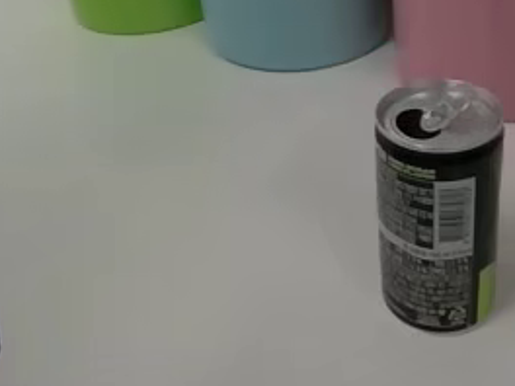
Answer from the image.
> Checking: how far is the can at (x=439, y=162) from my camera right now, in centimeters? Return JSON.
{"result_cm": 29.5}
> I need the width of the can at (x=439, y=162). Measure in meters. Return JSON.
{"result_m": 0.049}
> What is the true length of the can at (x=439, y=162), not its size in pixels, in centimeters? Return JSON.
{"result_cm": 11.1}
